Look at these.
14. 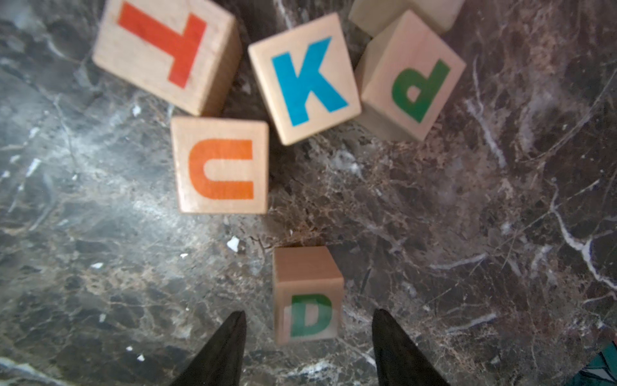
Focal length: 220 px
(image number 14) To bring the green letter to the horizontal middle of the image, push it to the left.
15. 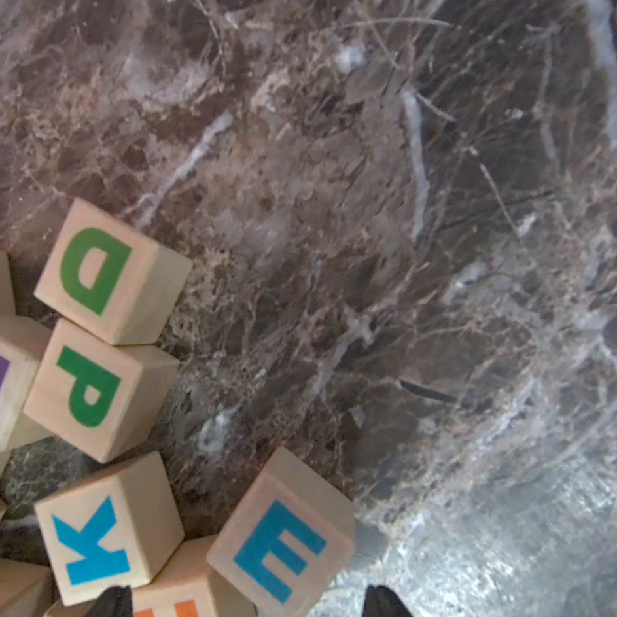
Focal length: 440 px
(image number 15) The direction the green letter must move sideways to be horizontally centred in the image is right.
